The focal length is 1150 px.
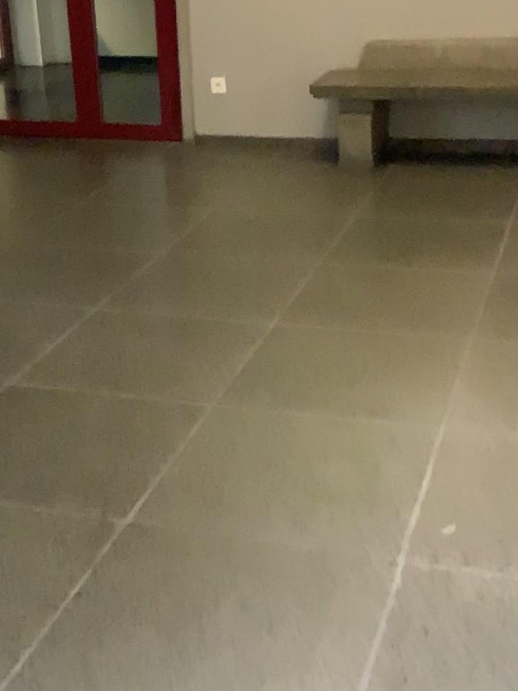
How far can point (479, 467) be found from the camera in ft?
10.0

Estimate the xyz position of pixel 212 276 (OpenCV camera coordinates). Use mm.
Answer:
(-180, -269, 4460)

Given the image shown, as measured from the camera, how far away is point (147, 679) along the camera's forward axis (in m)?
2.30

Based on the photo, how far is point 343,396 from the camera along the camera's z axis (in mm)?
3460

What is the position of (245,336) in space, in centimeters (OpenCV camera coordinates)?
(-5, -3, 390)

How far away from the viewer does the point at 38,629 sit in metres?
2.45

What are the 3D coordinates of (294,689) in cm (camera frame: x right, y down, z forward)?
(7, 67, 225)

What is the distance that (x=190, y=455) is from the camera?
10.3ft

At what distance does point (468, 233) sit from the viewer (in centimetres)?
488

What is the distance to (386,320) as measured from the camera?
13.1ft

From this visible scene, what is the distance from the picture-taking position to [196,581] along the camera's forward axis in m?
2.61

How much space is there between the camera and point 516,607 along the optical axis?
248 cm
